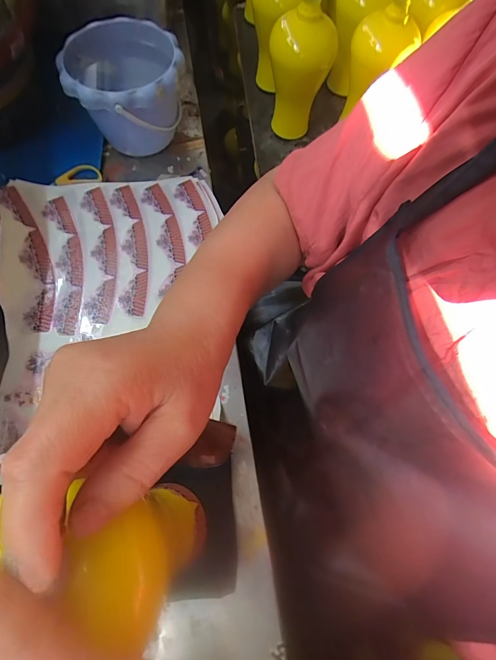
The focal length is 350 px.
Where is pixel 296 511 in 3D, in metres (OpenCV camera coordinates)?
(0.056, 0.210, 0.399)

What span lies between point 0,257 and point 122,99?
0.795ft

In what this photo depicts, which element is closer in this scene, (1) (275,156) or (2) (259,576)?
(2) (259,576)

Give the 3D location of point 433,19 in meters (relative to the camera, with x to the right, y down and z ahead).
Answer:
(0.294, -0.493, 0.549)

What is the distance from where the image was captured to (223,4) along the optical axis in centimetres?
92.7

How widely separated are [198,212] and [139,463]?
1.345 ft

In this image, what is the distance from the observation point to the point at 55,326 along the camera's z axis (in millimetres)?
423

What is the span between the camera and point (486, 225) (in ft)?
0.595

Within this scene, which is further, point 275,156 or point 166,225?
point 275,156

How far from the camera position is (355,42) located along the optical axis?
20.59 inches

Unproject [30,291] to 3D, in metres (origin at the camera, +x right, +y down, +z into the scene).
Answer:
(-0.274, -0.049, 0.437)

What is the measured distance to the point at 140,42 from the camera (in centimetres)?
49.0

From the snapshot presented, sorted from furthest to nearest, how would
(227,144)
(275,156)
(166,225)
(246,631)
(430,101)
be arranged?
1. (227,144)
2. (275,156)
3. (166,225)
4. (246,631)
5. (430,101)

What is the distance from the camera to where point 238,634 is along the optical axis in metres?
0.329

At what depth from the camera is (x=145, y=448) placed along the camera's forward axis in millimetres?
151

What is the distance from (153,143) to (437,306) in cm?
47.0

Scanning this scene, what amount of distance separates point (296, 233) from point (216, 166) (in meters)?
0.930

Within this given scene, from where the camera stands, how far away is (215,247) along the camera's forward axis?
0.906 feet

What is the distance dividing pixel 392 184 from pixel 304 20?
0.417 metres

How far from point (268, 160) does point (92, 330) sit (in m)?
0.452

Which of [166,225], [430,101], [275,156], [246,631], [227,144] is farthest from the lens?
[227,144]

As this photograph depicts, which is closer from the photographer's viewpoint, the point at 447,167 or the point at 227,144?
the point at 447,167

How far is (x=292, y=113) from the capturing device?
0.585 meters
